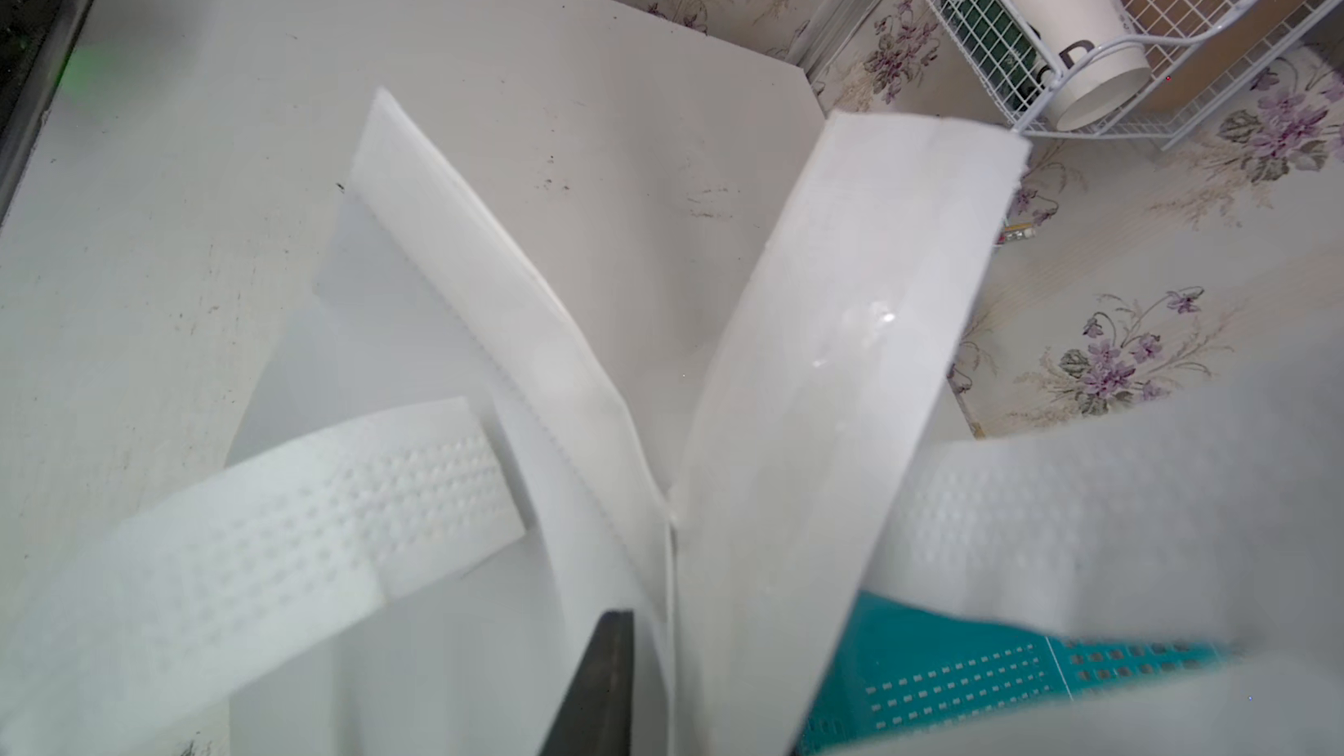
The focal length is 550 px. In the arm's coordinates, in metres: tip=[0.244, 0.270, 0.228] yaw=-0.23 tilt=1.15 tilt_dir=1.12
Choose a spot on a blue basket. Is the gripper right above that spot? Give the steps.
Blue basket: at (922, 670)
Where the gripper would land: (449, 710)
Error right in the image ~ 0.313 m
Error up in the image ~ 0.031 m
Image right, in the arm's axes = (cos(yaw), sin(yaw)) = (cos(-0.23), sin(-0.23)) = (0.974, -0.228)
Image up, in the arm's axes = (-sin(yaw), cos(yaw)) = (0.228, 0.974)
Move = error right * image right + error up * image up = 0.313 * (0.974, -0.228) + 0.031 * (0.228, 0.974) = (0.312, -0.041) m
Target = tip + move = (0.244, 0.270) + (0.312, -0.041) = (0.556, 0.229) m
Distance to move = sqrt(0.312**2 + (-0.041)**2) = 0.315 m
Lined up (within 0.02 m)? 0.315 >= 0.02, so no
